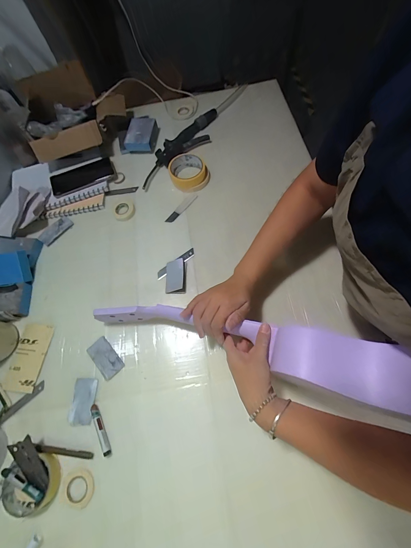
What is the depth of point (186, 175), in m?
0.591
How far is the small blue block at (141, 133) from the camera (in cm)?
66.2
